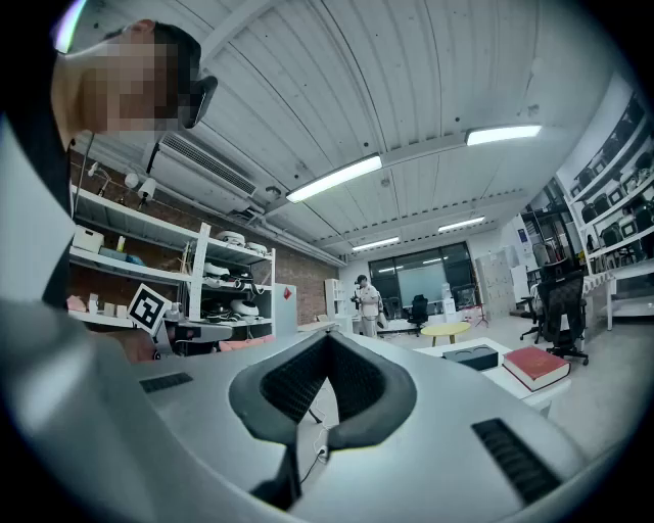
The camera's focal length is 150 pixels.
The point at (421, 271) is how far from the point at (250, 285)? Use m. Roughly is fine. 4.9
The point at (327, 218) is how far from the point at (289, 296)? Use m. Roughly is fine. 1.8
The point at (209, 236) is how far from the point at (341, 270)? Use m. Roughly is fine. 4.4
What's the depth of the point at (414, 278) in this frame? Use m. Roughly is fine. 4.7
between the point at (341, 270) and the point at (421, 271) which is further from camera point at (341, 270)
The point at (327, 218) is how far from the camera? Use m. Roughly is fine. 3.2
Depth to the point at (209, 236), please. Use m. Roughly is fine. 2.0
